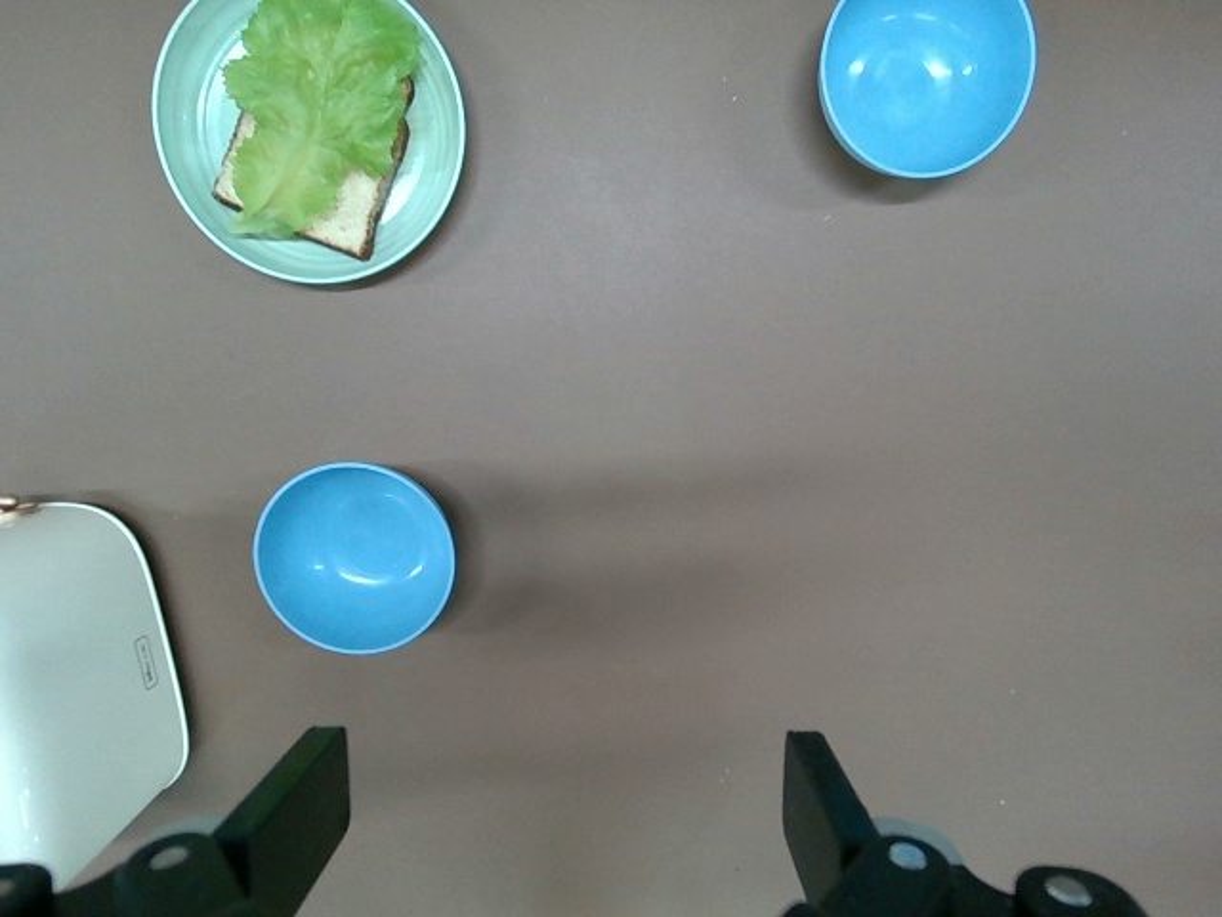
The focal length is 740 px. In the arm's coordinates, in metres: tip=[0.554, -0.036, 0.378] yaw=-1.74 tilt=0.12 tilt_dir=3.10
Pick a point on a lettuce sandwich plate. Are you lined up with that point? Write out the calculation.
Lettuce sandwich plate: at (306, 138)
Where the gripper would land: (594, 445)
Offset right in the image ≈ -0.177 m
Offset up in the image ≈ 0.206 m
Image right, in the arm's axes = (cos(yaw), sin(yaw)) = (cos(-1.74), sin(-1.74)) = (-0.168, -0.986)
Image up, in the arm's axes = (-sin(yaw), cos(yaw)) = (0.986, -0.168)
Move = offset right * image right + offset up * image up = -0.177 * (-0.168, -0.986) + 0.206 * (0.986, -0.168) = (0.233, 0.140) m
New position = tip + move = (0.554, -0.036) + (0.233, 0.140) = (0.787, 0.104) m
Length of the move = sqrt(0.233^2 + 0.140^2) = 0.272 m
Lined up (within 0.02 m)? 0.272 >= 0.02, so no
